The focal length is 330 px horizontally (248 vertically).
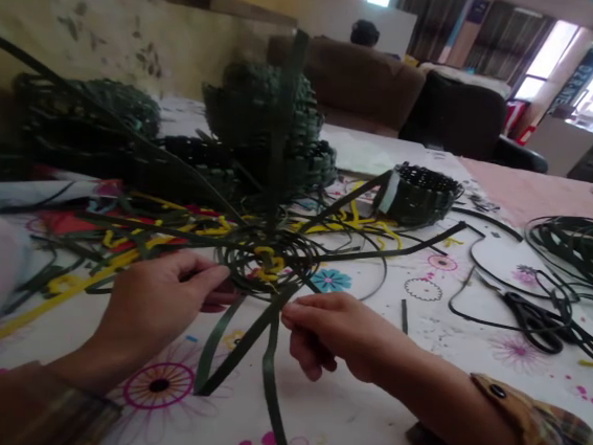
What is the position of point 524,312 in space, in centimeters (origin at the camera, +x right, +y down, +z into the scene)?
(31.5, 16.2, 37.5)

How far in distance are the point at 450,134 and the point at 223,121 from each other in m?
1.415

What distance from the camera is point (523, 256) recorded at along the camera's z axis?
0.537m

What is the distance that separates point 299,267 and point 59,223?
350 millimetres

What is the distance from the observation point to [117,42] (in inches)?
35.78

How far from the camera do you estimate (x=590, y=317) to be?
38.8 cm

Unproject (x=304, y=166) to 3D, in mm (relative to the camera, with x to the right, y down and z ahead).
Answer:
(22, -122, 594)

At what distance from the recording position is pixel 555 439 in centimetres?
15.9

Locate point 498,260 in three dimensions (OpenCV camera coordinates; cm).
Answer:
(35.8, 8.6, 51.2)

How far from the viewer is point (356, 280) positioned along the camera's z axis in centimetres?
43.4

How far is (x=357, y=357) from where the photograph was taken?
215 millimetres

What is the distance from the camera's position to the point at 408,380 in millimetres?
200

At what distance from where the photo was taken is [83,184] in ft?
1.776

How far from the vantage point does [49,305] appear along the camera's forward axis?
1.209 ft
